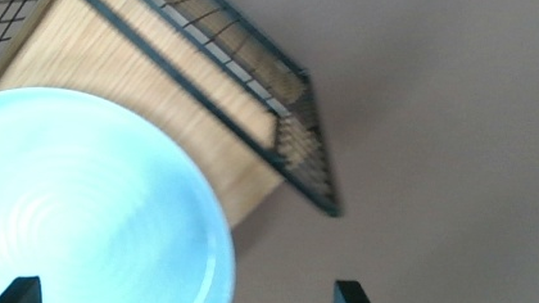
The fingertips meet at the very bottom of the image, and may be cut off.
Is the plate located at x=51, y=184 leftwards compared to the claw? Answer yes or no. yes
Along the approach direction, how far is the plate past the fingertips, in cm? 9.7 centimeters
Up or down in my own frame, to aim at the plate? up
